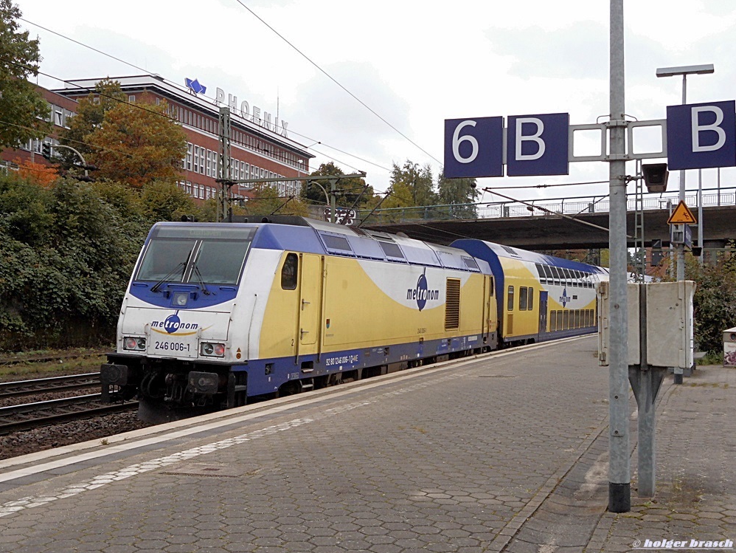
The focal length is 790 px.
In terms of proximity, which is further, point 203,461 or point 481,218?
point 481,218

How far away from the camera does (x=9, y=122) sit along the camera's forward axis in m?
29.3

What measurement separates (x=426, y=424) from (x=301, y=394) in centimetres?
289

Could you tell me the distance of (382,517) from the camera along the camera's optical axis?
5.57 m

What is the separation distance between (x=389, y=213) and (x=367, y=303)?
31063mm

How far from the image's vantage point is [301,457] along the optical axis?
7475mm

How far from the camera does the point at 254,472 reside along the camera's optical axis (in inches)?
271

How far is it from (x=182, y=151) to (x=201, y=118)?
1999cm

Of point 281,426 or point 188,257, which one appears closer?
point 281,426

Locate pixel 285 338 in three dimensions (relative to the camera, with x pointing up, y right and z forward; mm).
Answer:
(-895, -1189, 11436)

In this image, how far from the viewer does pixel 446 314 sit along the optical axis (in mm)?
18698

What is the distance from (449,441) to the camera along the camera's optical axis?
329 inches

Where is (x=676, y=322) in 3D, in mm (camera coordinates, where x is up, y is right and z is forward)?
(-355, 2399, 6136)

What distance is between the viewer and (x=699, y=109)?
616cm

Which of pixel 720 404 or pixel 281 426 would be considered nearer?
pixel 281 426

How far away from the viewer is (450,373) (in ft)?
50.5

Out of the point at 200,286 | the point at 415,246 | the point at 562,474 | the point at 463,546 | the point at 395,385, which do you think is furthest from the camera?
the point at 415,246

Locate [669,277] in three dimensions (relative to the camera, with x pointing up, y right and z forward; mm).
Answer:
(-37, 7639, 20019)

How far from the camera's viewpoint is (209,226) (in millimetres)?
11804

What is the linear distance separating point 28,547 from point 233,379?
5.60 metres

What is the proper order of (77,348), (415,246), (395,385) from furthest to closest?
(77,348) > (415,246) > (395,385)

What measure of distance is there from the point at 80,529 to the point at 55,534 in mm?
167

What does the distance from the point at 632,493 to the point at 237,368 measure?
5.73m
